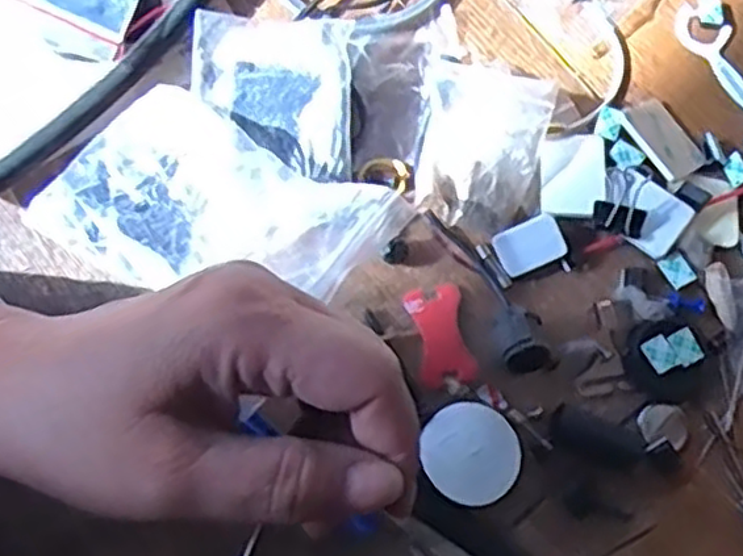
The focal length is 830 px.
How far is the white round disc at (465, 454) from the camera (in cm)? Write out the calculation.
Endpoints: (471, 400), (471, 508)
True size ≈ 4.0 cm
Apparent size = 508 - 400 = 108 px
Depth = focal length × true size / apparent size = 830 × 4.0 / 108 = 30.7 cm
